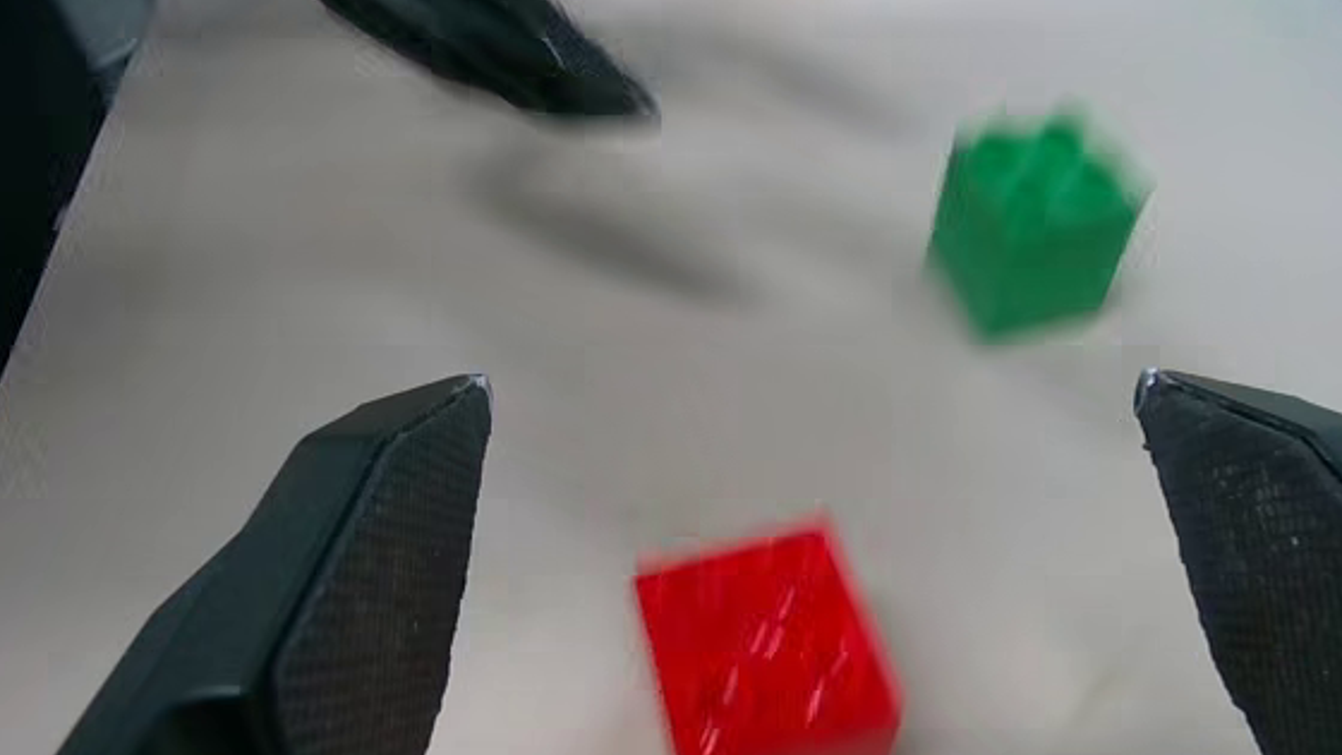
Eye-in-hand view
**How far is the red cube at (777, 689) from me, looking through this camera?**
Roughly 12.2 centimeters from the viewpoint.

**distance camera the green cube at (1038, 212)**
18.9 centimeters, roughly.

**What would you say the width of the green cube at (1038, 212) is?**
Looks like 4.9 centimeters.

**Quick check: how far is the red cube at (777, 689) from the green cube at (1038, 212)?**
About 11.1 centimeters.

